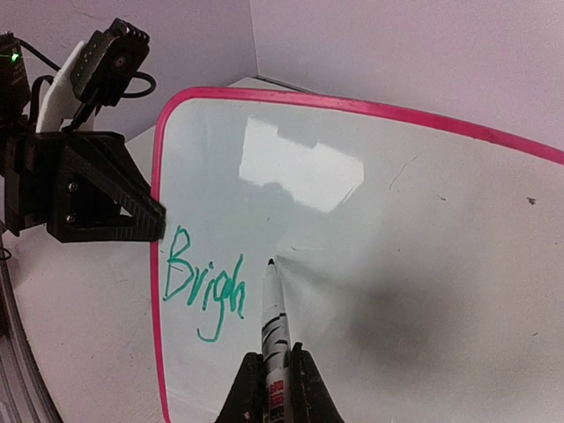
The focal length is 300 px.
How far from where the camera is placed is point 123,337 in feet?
1.01

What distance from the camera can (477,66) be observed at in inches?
15.86

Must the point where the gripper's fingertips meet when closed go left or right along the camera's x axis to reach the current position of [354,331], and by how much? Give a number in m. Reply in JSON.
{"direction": "right", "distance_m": 0.036}

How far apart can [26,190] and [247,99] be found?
0.14 m

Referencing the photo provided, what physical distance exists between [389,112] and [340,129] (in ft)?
0.07

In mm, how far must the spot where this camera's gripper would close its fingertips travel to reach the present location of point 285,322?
15

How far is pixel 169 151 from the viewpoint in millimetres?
151

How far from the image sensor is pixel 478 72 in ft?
1.33

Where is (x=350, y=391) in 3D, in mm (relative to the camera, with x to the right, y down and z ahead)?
(41, 97, 142)

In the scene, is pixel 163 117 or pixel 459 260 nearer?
pixel 459 260

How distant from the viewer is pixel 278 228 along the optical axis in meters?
0.14

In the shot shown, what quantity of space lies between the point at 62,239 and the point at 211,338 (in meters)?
0.11

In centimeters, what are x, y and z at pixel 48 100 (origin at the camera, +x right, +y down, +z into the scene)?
(-14.1, -7.0, 14.4)

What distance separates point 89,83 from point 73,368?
0.33 metres

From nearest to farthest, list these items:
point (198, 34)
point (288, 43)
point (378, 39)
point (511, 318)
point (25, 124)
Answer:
point (511, 318) < point (25, 124) < point (378, 39) < point (198, 34) < point (288, 43)

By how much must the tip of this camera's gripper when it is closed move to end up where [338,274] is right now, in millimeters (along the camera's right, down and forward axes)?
(26, -23, 38)

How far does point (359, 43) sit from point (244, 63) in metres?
0.35

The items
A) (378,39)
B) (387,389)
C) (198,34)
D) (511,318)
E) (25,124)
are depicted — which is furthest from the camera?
(198,34)

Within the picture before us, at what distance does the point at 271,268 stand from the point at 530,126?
1.779ft

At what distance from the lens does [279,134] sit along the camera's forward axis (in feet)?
0.42

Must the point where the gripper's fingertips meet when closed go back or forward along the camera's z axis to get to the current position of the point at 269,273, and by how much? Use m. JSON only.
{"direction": "forward", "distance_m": 0.036}

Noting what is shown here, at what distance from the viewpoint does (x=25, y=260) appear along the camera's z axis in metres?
0.40

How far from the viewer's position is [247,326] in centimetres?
15.7

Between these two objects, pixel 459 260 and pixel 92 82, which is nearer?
pixel 459 260

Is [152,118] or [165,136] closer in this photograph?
[165,136]

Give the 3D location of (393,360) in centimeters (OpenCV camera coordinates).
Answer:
(5.8, 7.3, 13.0)

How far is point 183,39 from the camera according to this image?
0.60m
